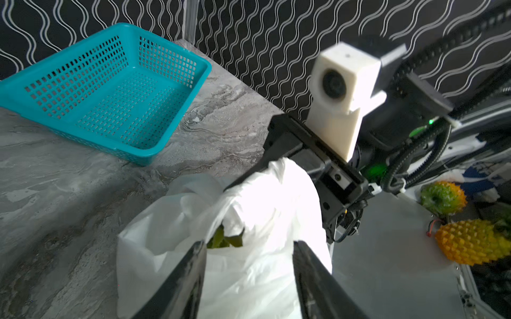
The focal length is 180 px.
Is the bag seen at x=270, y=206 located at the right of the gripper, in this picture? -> yes
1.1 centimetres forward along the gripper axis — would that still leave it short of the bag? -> yes
